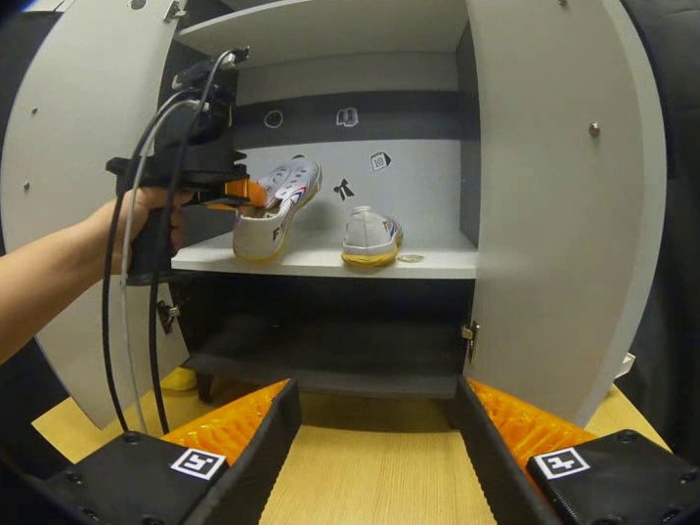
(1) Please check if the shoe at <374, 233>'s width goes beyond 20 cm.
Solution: nope
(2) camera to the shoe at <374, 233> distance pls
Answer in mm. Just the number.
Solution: 369
